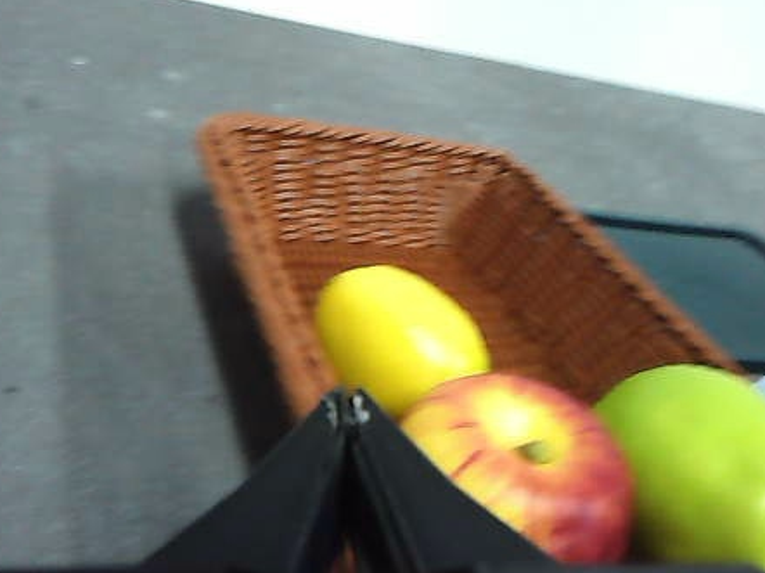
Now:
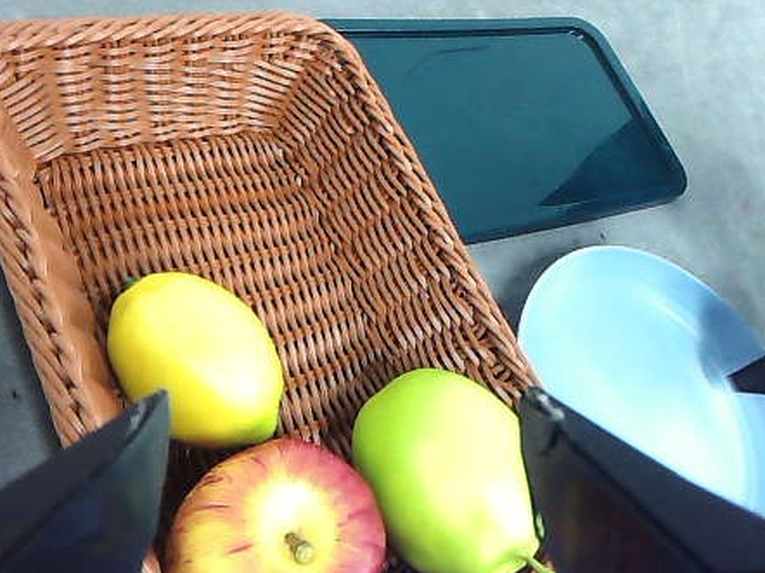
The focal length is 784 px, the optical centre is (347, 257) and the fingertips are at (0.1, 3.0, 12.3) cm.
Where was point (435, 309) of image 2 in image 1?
[650, 359]
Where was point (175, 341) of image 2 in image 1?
[387, 306]
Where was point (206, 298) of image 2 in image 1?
[414, 284]
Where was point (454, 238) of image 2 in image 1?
[659, 293]
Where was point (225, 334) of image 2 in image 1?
[433, 311]
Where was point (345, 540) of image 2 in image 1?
[584, 453]
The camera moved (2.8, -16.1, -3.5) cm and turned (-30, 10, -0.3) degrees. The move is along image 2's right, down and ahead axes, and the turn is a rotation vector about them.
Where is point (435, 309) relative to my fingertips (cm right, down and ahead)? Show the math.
In image 1: (650, 359)
Lens distortion: small
With the camera's turn undone = (650, 359) rotated by (30, -10, 0.3) degrees = (515, -63)
Shift in y = -63 − 309 = -372 px
Pixels from centre = -63 − 257 = -320 px
Depth = (focal length × move down − pixels from centre × move ahead) / shift = (784 × (-16.1) − (-320) × (-3.5)) / (-372) = (-12622.4 − 1120) / (-372) = -13742.4 / (-372) = 36.9 cm
Right of the camera = (x − centre x) × depth / focal length = (435 − 347) × 36.9 / 784 = 4.1 cm
Down from the camera = (y − centre y) × depth / focal length = (309 − 257) × 36.9 / 784 = 2.4 cm
From the fingertips = (right, down, depth) − fingertips = (4.1, 2.4, 36.9) − (0.1, 3.0, 12.3) = (4.0, -0.6, 24.6) cm
Between the fingers? no
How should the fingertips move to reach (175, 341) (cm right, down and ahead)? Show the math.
In image 1: (387, 306)
Lens distortion: small
With the camera's turn undone = (387, 306) rotated by (30, -10, 0.3) degrees = (244, -135)
Shift in y = -135 − 341 = -476 px
Pixels from centre = -135 − 257 = -392 px
Depth = (focal length × move down − pixels from centre × move ahead) / shift = (784 × (-16.1) − (-392) × (-3.5)) / (-476) = (-12622.4 − 1372) / (-476) = -13994.4 / (-476) = 29.4 cm
Right of the camera = (x − centre x) × depth / focal length = (175 − 347) × 29.4 / 784 = -6.5 cm
Down from the camera = (y − centre y) × depth / focal length = (341 − 257) × 29.4 / 784 = 3.1 cm
From the fingertips = (right, down, depth) − fingertips = (-6.5, 3.1, 29.4) − (0.1, 3.0, 12.3) = (-6.6, 0.1, 17.1) cm
Between the fingers? no
